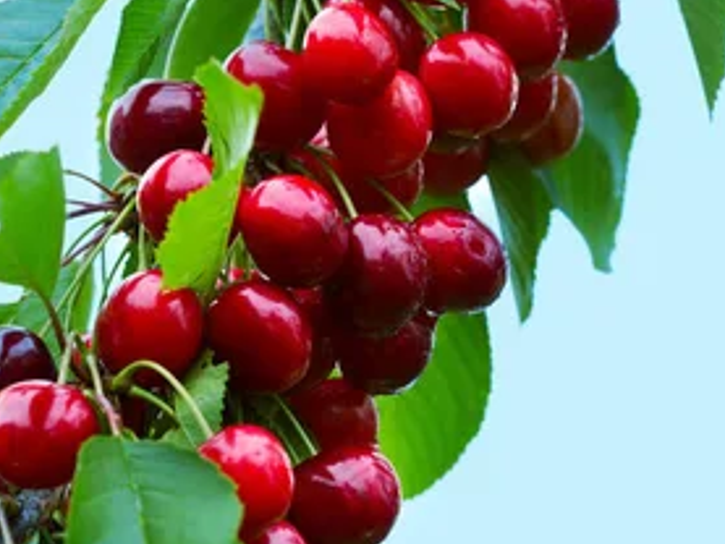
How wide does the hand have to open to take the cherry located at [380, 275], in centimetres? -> roughly 2.3 centimetres
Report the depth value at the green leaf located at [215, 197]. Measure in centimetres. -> roughly 50.3 centimetres
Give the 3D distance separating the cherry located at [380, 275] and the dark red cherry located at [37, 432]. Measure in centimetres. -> roughly 8.4 centimetres
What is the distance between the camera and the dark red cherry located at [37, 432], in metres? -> roughly 0.498 metres
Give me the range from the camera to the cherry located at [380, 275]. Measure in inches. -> roughly 21.7 inches
